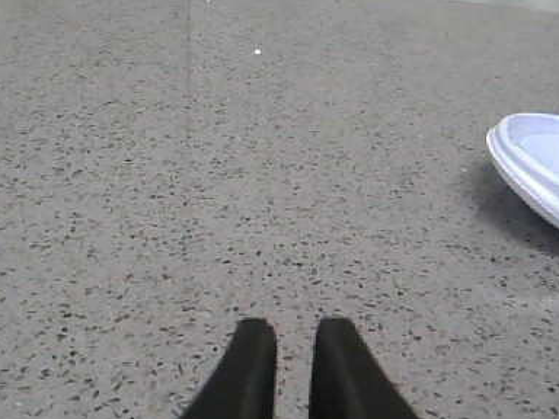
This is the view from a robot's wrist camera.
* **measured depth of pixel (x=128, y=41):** 44cm
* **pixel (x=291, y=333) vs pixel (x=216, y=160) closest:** Pixel (x=291, y=333)
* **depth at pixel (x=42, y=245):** 25cm
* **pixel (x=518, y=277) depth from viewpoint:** 26cm
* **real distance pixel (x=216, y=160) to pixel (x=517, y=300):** 14cm
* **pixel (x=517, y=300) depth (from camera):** 25cm
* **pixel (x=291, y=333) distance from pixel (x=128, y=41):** 27cm
